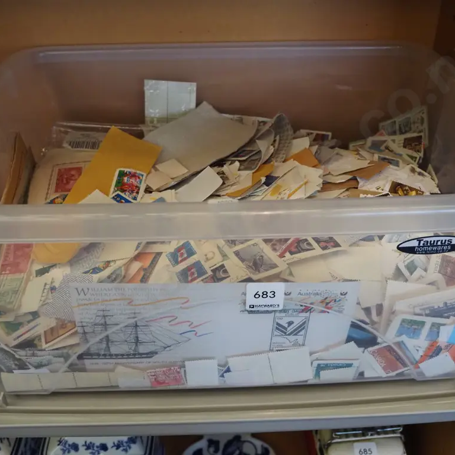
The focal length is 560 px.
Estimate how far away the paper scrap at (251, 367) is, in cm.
42.8
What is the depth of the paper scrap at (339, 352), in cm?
42.5
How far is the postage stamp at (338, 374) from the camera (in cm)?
43.5
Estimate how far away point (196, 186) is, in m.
0.418
